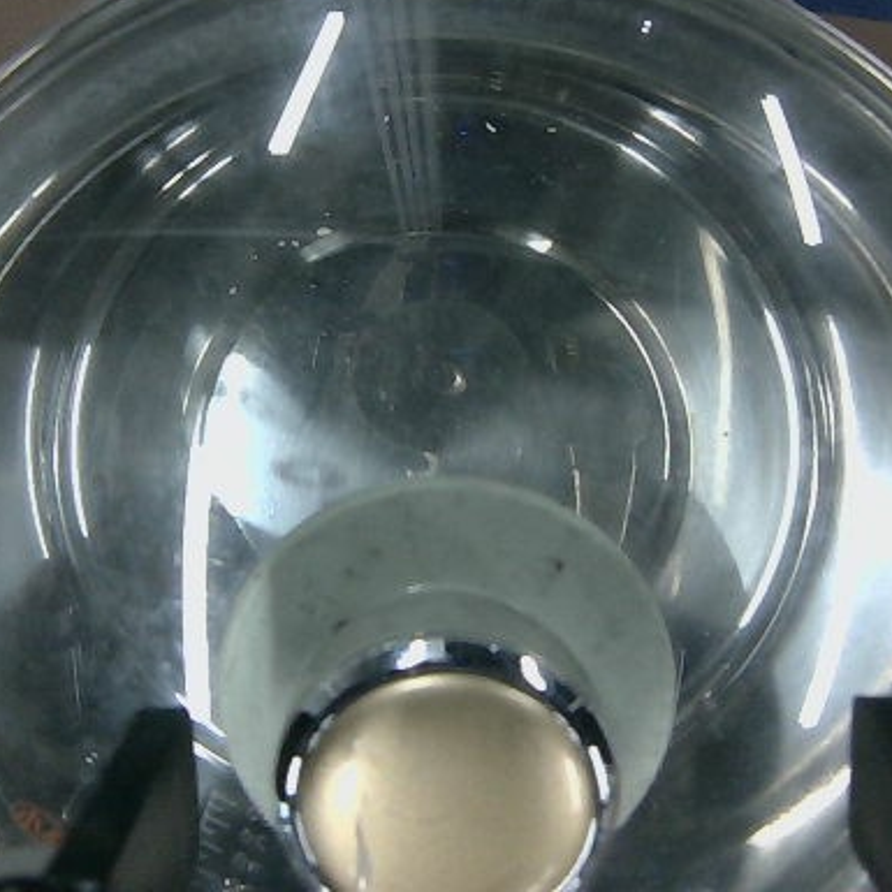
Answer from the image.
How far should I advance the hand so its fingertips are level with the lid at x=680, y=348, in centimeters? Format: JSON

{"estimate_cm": 11.8}

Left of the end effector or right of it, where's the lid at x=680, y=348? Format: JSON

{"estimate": "right"}

